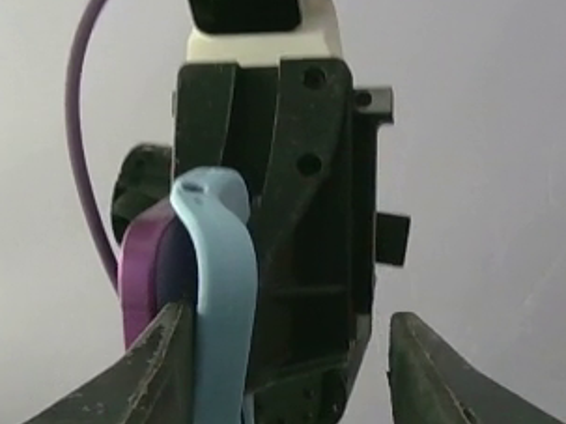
Input: Can you see whether the spot at pixel [38, 98] or the spot at pixel [333, 90] is farther from the camera?
Output: spot at pixel [38, 98]
Input: Give me the direct distance from the spot at pixel [38, 98] to the spot at pixel [428, 258]. (in inches) Just the number.
Output: 17.2
Input: Estimate depth: the spot at pixel [307, 368]. (in inches) Just the number.
Output: 9.1
Input: Please compare the spot at pixel [271, 361] and the spot at pixel [428, 258] and say which is nearer to the camera.
Output: spot at pixel [271, 361]
Input: I want to know how far the spot at pixel [47, 4] is from the camera. (in inches) Just the number.
Output: 29.9
